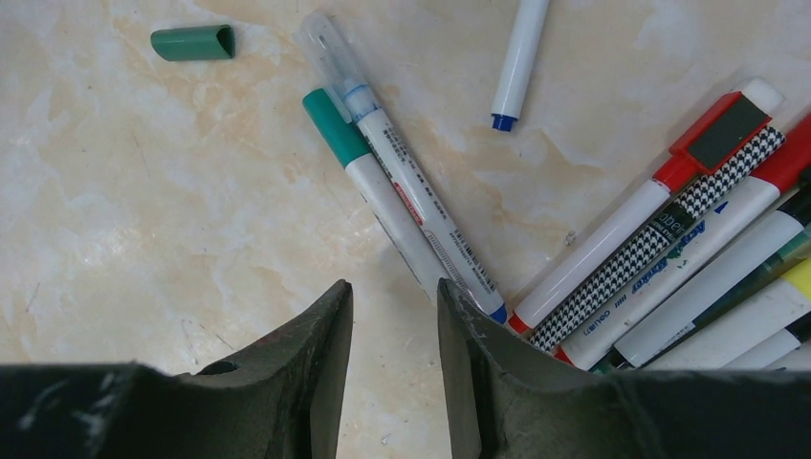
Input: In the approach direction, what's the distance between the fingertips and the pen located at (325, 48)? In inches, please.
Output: About 2.7 inches
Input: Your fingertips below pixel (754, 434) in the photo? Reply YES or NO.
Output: NO
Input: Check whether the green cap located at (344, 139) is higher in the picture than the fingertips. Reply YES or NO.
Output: YES
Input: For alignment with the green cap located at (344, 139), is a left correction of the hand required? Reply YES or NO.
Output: YES
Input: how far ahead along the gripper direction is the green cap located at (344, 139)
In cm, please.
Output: About 4.5 centimeters
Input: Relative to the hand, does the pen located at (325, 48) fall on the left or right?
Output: Left
